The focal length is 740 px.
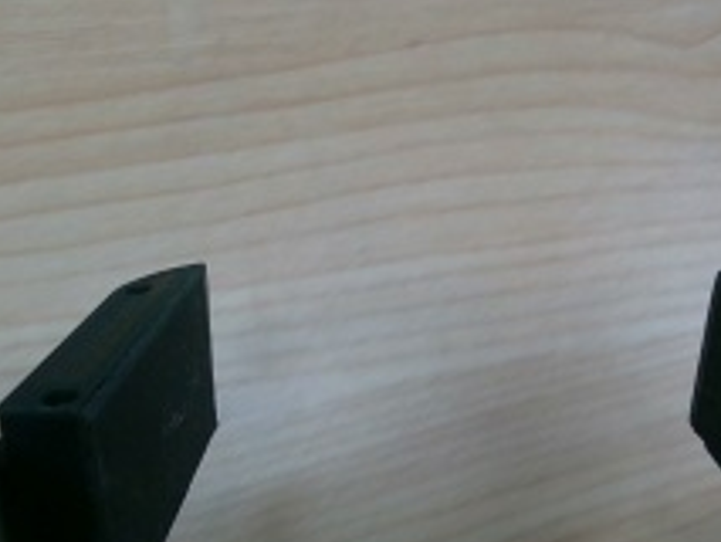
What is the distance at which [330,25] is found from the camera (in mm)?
182

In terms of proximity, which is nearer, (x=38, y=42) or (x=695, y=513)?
(x=695, y=513)

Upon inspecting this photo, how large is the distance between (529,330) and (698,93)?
0.252 ft

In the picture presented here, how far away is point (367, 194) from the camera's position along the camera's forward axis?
0.155 m

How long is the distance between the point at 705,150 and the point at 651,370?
0.187 feet

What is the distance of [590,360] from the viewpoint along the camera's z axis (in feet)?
0.437

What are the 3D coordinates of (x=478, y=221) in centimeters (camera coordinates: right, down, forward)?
(2.4, -1.0, 15.0)

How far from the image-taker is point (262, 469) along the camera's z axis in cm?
12.4

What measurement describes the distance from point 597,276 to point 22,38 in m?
0.145

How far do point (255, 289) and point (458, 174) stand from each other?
0.050 metres

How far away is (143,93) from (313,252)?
0.059 metres

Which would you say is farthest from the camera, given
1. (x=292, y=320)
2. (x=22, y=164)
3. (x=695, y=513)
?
(x=22, y=164)

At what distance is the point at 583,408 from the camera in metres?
0.129

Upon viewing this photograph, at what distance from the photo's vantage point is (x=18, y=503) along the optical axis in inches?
2.77

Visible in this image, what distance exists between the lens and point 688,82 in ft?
0.558

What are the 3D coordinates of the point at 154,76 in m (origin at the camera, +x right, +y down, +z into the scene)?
(-0.048, -0.045, 0.174)

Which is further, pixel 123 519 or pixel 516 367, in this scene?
pixel 516 367

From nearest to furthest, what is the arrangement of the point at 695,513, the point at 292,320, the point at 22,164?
the point at 695,513
the point at 292,320
the point at 22,164

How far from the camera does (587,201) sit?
15.2 centimetres

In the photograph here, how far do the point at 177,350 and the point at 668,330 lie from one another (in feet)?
0.306

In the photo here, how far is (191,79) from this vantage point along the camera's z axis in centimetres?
17.3

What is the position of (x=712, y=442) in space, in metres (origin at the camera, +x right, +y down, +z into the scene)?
(0.052, 0.025, 0.105)
